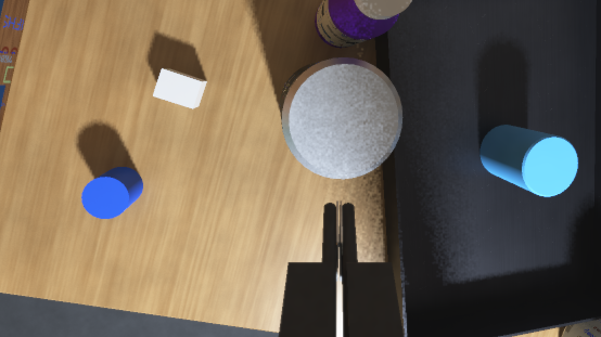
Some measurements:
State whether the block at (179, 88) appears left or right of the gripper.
left
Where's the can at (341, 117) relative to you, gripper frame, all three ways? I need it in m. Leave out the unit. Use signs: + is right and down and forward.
(0.002, -0.007, 0.078)
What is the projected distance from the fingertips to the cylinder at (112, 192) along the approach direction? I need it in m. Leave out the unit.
0.105
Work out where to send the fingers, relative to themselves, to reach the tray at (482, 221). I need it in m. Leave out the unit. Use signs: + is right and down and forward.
(0.139, 0.150, 0.156)
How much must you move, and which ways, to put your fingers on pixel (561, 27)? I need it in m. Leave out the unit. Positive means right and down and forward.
(0.212, -0.017, 0.234)
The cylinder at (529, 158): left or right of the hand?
right
